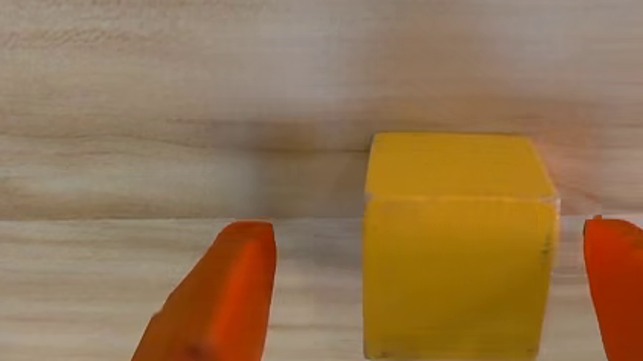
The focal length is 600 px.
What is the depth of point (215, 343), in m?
0.10
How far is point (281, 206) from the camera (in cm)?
15.7
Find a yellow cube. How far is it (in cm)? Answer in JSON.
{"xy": [459, 244], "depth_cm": 11.6}
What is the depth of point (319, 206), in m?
0.16
